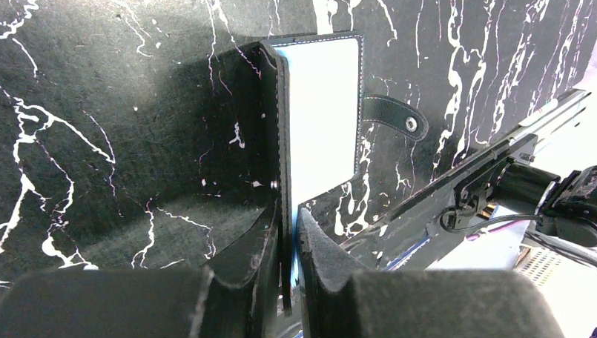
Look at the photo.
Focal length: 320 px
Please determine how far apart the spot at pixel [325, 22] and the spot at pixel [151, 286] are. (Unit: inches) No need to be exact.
~7in
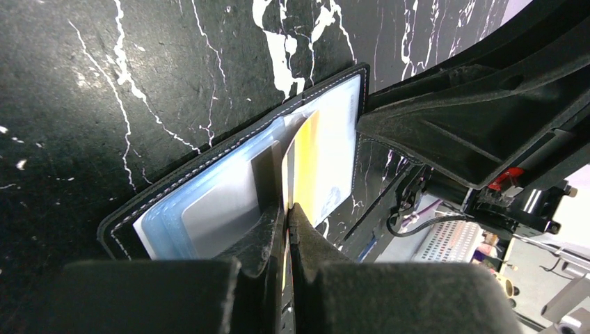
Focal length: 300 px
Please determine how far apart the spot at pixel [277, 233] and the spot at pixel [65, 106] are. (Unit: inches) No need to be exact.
~3in
